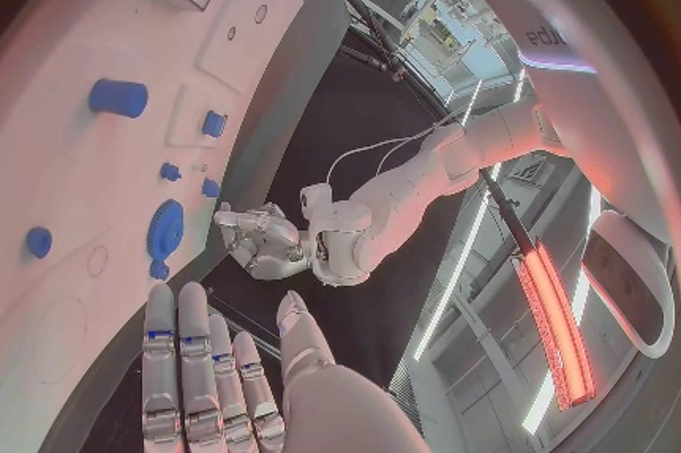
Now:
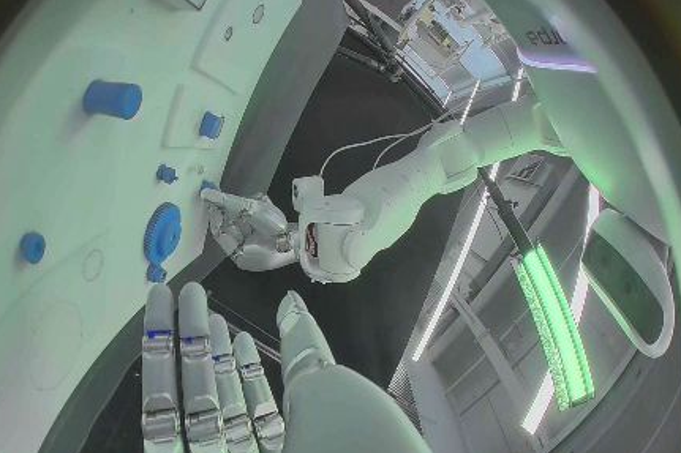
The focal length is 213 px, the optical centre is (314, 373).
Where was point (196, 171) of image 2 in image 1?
[199, 169]
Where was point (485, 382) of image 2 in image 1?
[486, 382]
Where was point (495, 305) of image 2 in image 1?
[496, 305]
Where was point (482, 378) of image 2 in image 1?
[483, 377]
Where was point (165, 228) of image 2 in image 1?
[168, 225]
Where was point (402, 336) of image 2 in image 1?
[403, 335]
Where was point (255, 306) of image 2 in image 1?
[256, 306]
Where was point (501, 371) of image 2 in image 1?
[502, 371]
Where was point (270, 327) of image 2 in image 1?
[271, 327]
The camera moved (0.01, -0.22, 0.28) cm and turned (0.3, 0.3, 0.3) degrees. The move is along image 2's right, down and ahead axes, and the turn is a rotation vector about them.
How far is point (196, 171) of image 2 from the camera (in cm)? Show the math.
Same point in image 1: (199, 169)
Lens distortion: too large to triangulate
Depth ≈ 20.2 cm
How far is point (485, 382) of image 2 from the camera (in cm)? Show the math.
Same point in image 1: (486, 382)
Lens distortion: too large to triangulate
Depth ≈ 229.8 cm
